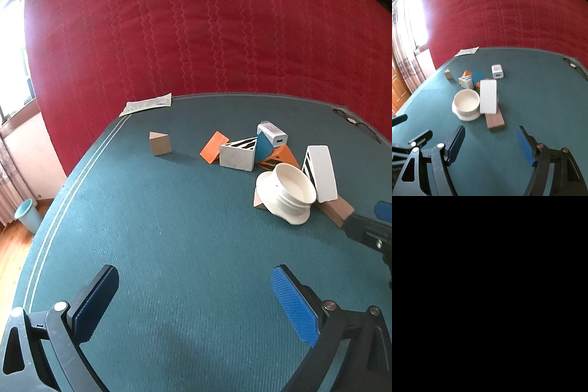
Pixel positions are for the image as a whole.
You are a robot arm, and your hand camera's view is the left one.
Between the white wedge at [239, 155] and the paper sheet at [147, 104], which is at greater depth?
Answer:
Looks like the paper sheet.
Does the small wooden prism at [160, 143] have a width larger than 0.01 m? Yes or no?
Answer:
Yes
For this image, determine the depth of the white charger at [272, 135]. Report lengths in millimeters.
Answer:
Close to 229 mm.
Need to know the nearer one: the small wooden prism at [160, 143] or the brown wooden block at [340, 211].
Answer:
The brown wooden block, by the look of it.
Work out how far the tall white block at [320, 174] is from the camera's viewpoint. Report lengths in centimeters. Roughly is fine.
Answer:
The camera is 15 cm from the tall white block at [320, 174].
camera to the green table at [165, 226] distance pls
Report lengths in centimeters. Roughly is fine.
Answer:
Approximately 19 cm.
